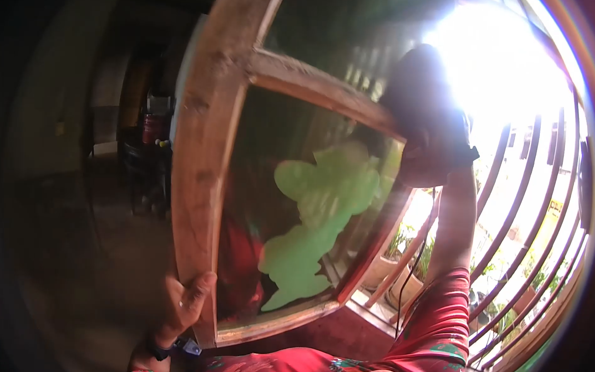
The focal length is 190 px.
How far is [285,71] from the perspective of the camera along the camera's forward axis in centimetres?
13.6

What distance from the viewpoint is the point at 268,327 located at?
14.53 inches

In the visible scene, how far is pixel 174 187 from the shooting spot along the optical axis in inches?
5.31

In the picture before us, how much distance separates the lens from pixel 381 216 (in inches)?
16.49

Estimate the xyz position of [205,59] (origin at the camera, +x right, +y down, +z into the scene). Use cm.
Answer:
(-6.4, -8.8, 10.3)

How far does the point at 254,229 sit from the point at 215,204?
0.32m

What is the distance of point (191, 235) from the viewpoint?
0.530 ft

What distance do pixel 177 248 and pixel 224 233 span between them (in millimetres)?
243

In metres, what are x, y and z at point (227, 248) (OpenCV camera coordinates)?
(-0.154, 0.138, 0.390)

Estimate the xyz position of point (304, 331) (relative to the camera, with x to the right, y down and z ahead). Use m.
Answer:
(0.029, 0.634, 0.671)

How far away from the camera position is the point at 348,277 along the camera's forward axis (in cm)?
48.2

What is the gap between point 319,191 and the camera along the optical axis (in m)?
0.26

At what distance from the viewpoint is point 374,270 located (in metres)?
0.67

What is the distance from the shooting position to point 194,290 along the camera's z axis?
17.9 centimetres

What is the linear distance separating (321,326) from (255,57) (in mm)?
814

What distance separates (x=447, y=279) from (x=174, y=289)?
0.35m
